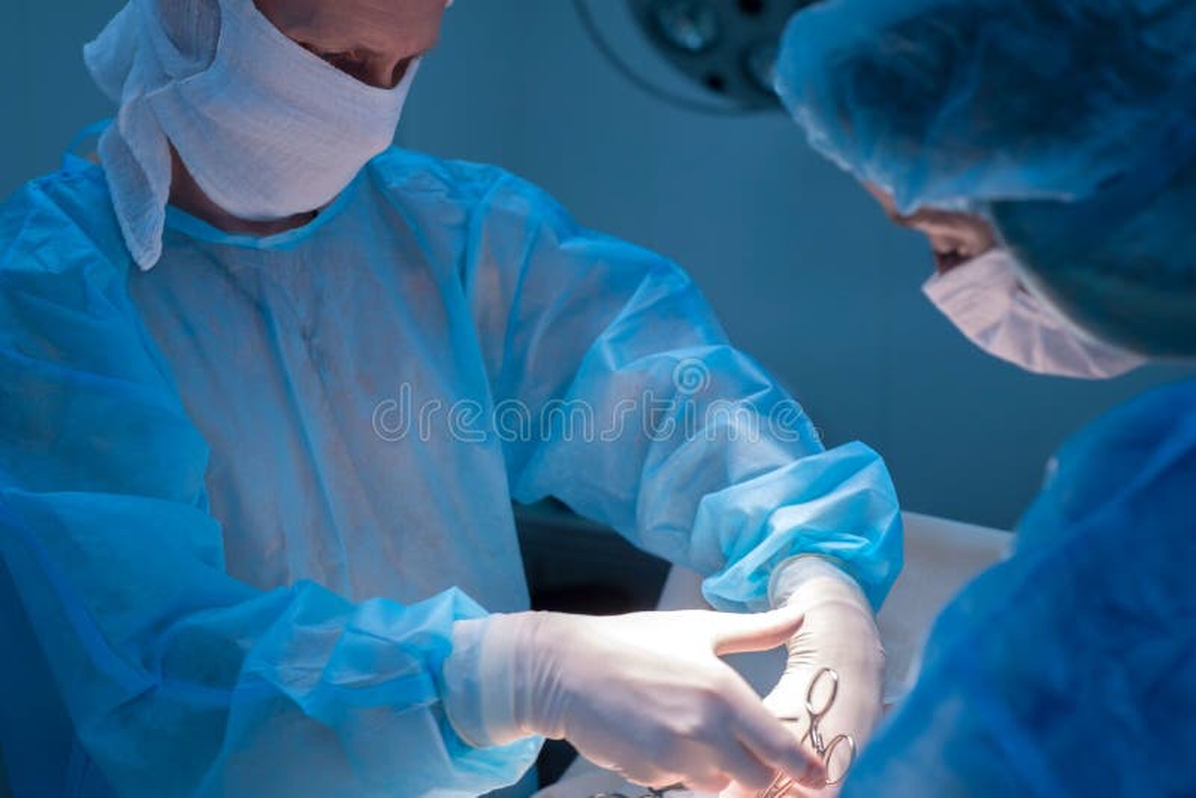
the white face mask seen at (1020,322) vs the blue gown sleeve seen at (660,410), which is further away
the blue gown sleeve
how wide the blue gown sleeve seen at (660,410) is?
around 16.6 cm
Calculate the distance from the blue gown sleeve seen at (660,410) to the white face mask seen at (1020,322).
around 46.0 cm
